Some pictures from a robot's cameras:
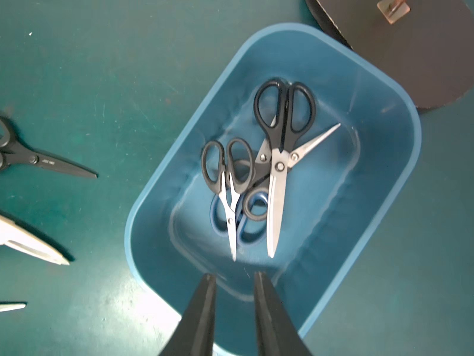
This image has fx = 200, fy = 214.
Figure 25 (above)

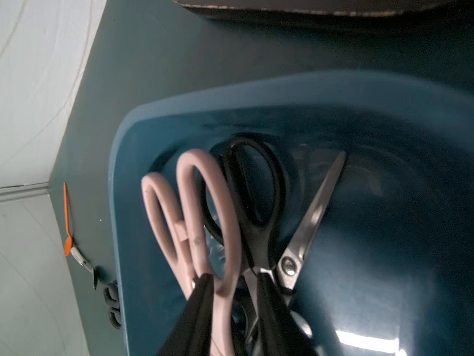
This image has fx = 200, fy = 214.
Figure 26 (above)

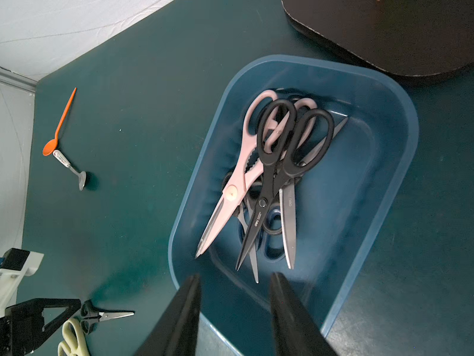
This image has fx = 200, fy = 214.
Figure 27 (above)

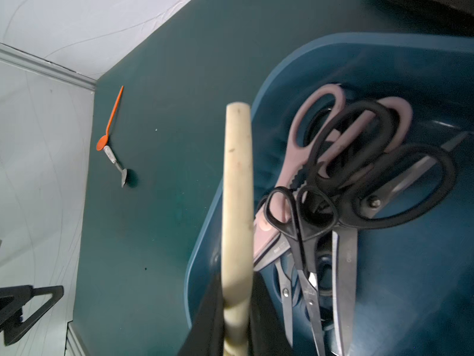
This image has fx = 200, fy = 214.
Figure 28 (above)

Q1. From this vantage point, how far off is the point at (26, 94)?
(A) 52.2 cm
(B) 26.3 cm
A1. A

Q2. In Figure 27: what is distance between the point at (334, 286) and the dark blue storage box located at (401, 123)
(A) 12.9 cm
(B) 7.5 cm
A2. A

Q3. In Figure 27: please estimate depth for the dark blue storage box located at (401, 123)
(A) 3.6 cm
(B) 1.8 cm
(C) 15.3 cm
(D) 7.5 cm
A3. C

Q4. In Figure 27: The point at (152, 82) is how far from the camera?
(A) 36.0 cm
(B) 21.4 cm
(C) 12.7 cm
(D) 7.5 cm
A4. A

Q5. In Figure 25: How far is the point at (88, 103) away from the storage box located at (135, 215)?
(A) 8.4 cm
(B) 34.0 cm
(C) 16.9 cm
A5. C

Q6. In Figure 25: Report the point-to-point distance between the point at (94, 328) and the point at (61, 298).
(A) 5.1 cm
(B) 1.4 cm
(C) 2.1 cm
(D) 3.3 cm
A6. A

